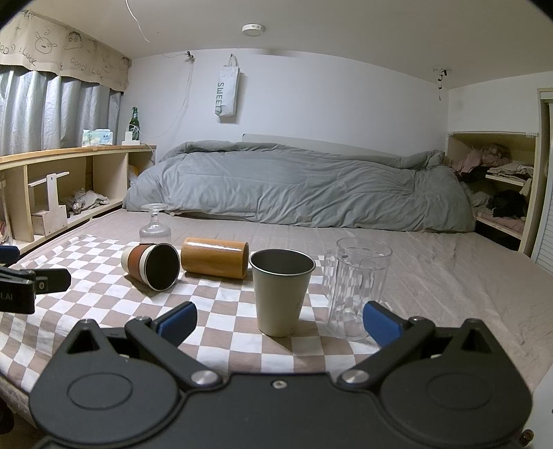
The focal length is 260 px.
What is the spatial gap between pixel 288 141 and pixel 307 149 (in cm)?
12.6

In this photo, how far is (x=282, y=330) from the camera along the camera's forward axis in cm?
32.8

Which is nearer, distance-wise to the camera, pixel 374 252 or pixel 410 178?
pixel 374 252

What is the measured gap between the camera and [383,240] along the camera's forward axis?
1.018 meters

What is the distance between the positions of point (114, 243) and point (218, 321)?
417mm

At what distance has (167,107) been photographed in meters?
1.334

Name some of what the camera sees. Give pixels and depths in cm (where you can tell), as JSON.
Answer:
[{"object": "beige metal cup", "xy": [281, 290], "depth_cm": 29.9}, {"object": "clear glass tumbler", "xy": [354, 285]}]

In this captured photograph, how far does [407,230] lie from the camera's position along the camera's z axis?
3.855 feet

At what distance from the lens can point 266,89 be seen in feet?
4.393

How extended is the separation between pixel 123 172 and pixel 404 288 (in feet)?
4.422

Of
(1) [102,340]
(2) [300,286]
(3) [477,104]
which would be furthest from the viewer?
(3) [477,104]

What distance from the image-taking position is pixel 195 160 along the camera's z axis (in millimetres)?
1206

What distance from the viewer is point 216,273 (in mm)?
464

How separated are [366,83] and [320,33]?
476mm

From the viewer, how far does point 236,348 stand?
30.3 cm

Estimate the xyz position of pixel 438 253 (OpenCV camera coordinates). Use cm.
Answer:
(62.3, 5.3, 89.8)

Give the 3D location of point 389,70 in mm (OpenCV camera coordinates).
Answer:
(692, -1105, 1299)

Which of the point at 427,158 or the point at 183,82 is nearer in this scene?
the point at 183,82
